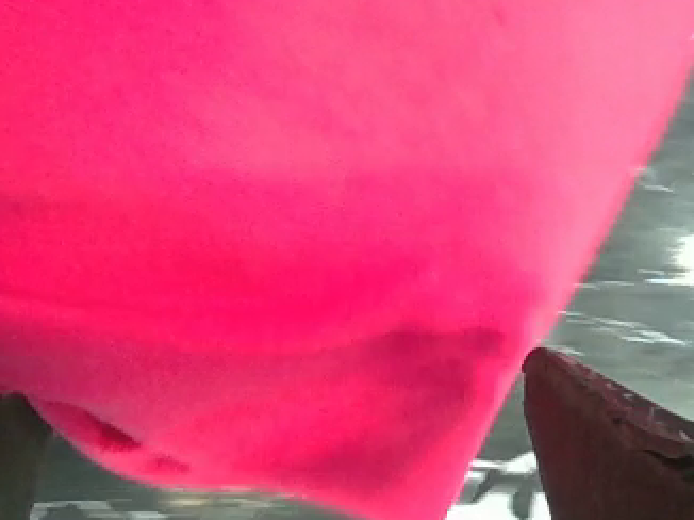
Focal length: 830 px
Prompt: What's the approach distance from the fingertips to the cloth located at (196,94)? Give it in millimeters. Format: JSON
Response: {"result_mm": 7}

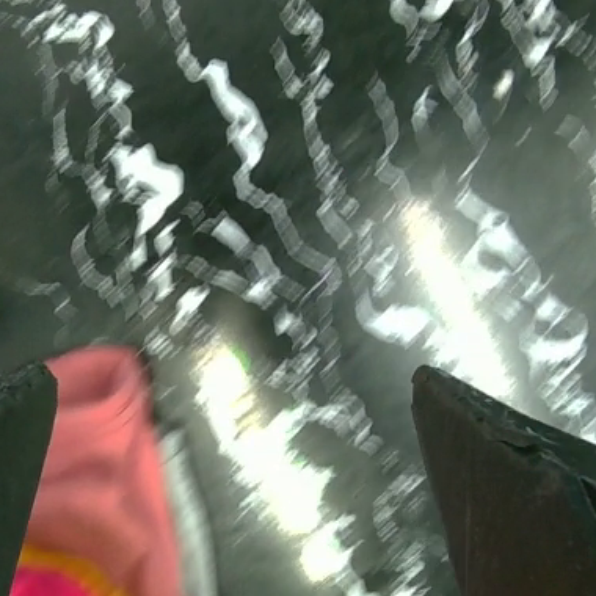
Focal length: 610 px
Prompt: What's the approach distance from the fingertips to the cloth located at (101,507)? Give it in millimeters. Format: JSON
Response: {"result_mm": 20}

